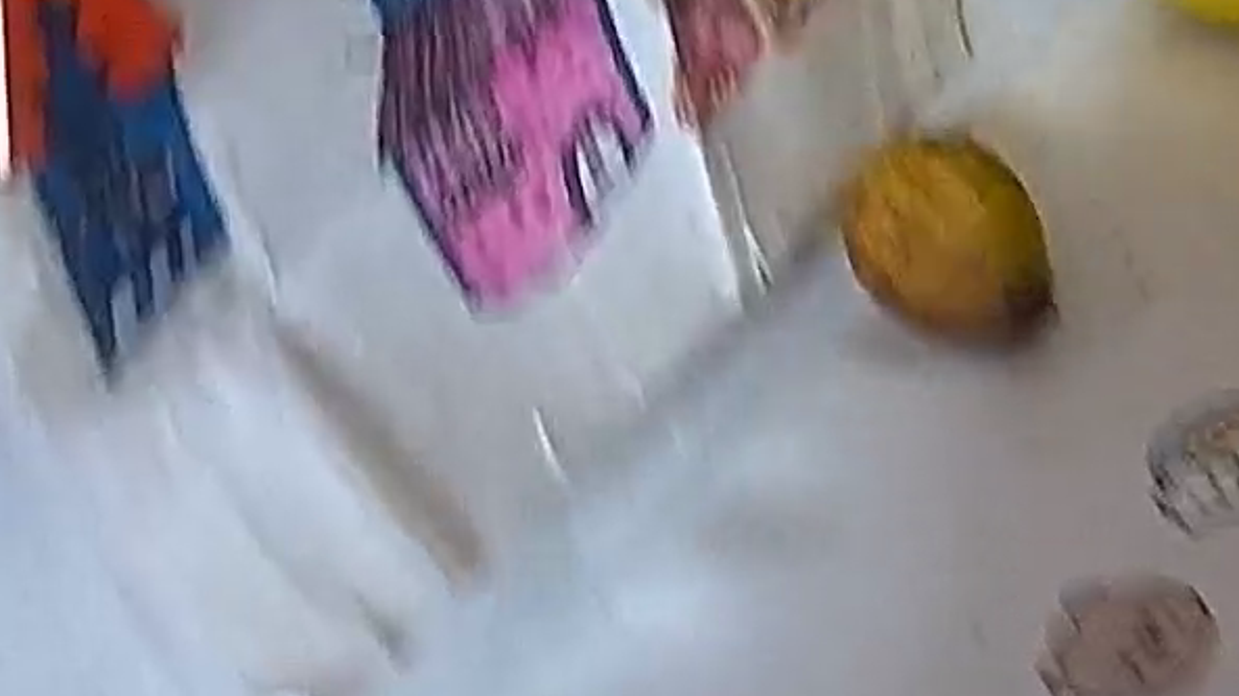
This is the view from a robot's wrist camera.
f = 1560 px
**Question:** Is the yellow-green fruit near (947, 235) on the right-hand or left-hand side of the white printed cloth near (613, 590) in this picture?
**Answer:** right

**Question:** Which way does the yellow-green fruit near (947, 235) have to go in the picture to reach the white printed cloth near (613, 590)? Up or down?
**Answer:** down

**Question:** Is the yellow-green fruit near (947, 235) too wide to fit in a gripper that opens to 2 cm? Yes or no?
**Answer:** yes

